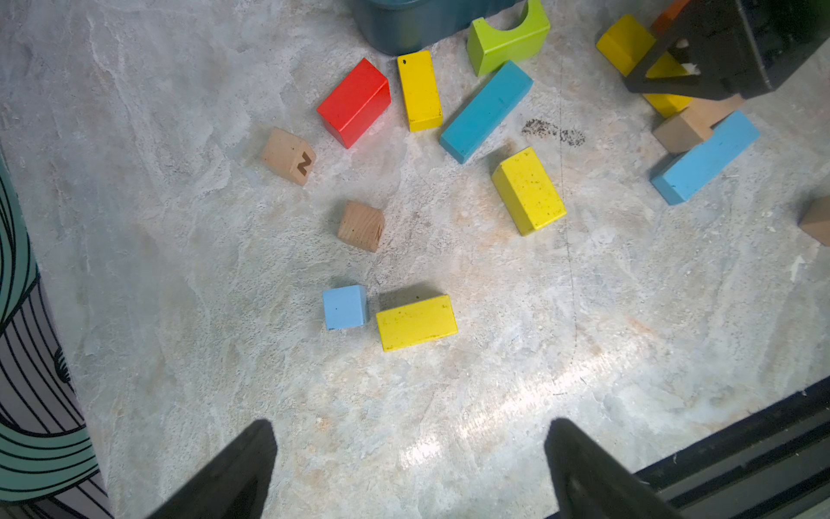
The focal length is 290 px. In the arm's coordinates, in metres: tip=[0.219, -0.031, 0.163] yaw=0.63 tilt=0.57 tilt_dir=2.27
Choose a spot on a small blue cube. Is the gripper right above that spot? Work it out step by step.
Small blue cube: at (344, 301)
Where the gripper would land: (418, 345)
Error right in the image ≈ -0.056 m
Error up in the image ≈ 0.035 m
Image right, in the arm's axes = (cos(yaw), sin(yaw)) = (cos(0.63), sin(0.63)) = (0.808, 0.589)
Image up, in the arm's axes = (-sin(yaw), cos(yaw)) = (-0.589, 0.808)
Move = error right * image right + error up * image up = -0.056 * (0.808, 0.589) + 0.035 * (-0.589, 0.808) = (-0.066, -0.005) m
Target = tip + move = (0.219, -0.031) + (-0.066, -0.005) = (0.153, -0.036) m
Length of the move = sqrt((-0.066)^2 + (-0.005)^2) = 0.066 m
Lined up (within 0.02 m)? 0.066 >= 0.02, so no
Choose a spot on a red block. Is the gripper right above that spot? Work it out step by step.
Red block: at (359, 100)
Where the gripper would land: (418, 345)
Error right in the image ≈ -0.047 m
Error up in the image ≈ 0.187 m
Image right, in the arm's axes = (cos(yaw), sin(yaw)) = (cos(0.63), sin(0.63)) = (0.808, 0.589)
Image up, in the arm's axes = (-sin(yaw), cos(yaw)) = (-0.589, 0.808)
Move = error right * image right + error up * image up = -0.047 * (0.808, 0.589) + 0.187 * (-0.589, 0.808) = (-0.148, 0.123) m
Target = tip + move = (0.219, -0.031) + (-0.148, 0.123) = (0.071, 0.092) m
Length of the move = sqrt((-0.148)^2 + 0.123^2) = 0.192 m
Lined up (within 0.02 m)? 0.192 >= 0.02, so no
